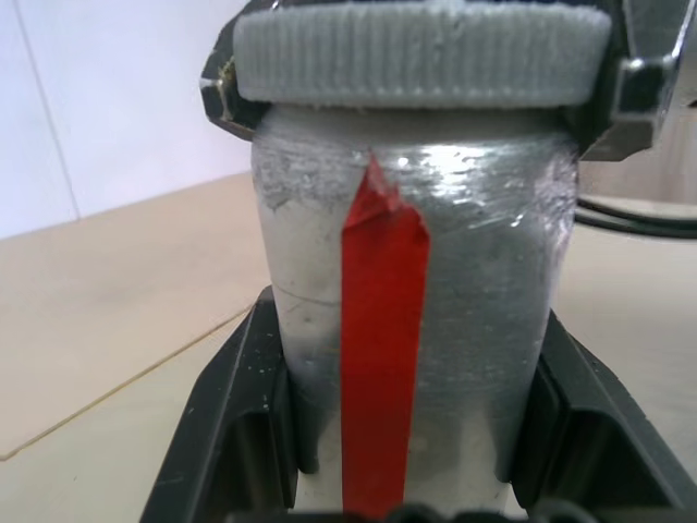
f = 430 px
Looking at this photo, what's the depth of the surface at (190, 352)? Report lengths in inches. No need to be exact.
The depth is 11 in.
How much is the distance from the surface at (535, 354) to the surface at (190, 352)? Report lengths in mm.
roughly 259 mm
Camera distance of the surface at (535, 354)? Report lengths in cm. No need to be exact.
Roughly 6 cm from the viewpoint.
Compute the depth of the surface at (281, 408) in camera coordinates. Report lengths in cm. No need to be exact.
6 cm.
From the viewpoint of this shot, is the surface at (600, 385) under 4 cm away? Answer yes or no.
No.
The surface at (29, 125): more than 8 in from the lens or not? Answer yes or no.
Yes.
